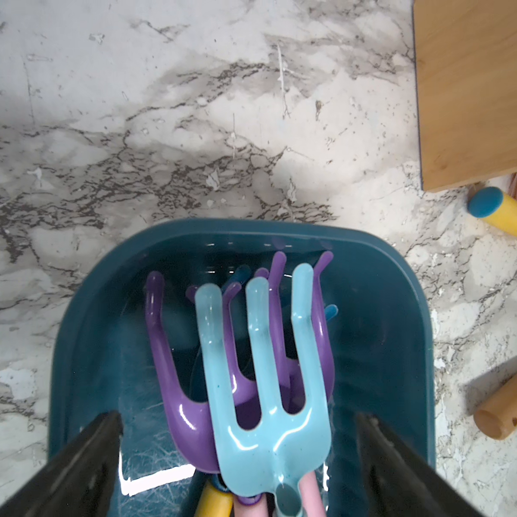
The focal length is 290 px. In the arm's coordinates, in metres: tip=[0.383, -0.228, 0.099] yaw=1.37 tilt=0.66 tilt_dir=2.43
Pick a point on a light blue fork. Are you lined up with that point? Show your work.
Light blue fork: pixel (265, 403)
Where the gripper would land if lowered straight down: (217, 405)
Gap right in the image ≈ 0.019 m
Gap up in the image ≈ -0.001 m
Image right, in the arm's axes = (cos(yaw), sin(yaw)) = (cos(1.37), sin(1.37)) = (0.199, 0.980)
Image up, in the arm's axes = (-sin(yaw), cos(yaw)) = (-0.980, 0.199)
Move = gap right · image right + gap up · image up = 0.019 · (0.199, 0.980) + (-0.001) · (-0.980, 0.199) = (0.005, 0.018) m
New position = tip + move = (0.383, -0.228) + (0.005, 0.018) = (0.388, -0.210) m
Length of the move = √(0.005² + 0.018²) = 0.019 m
Lined up (within 0.02 m)? 0.019 < 0.02, so yes
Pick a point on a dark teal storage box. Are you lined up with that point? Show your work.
Dark teal storage box: pixel (394, 341)
Where the gripper would land if lowered straight down: (217, 405)
Gap right in the image ≈ 0.103 m
Gap up in the image ≈ 0.016 m
Image right, in the arm's axes = (cos(yaw), sin(yaw)) = (cos(1.37), sin(1.37)) = (0.199, 0.980)
Image up, in the arm's axes = (-sin(yaw), cos(yaw)) = (-0.980, 0.199)
Move = gap right · image right + gap up · image up = 0.103 · (0.199, 0.980) + 0.016 · (-0.980, 0.199) = (0.005, 0.104) m
New position = tip + move = (0.383, -0.228) + (0.005, 0.104) = (0.388, -0.124) m
Length of the move = √(0.005² + 0.104²) = 0.104 m
Lined up (within 0.02 m)? 0.104 ≥ 0.02, so no
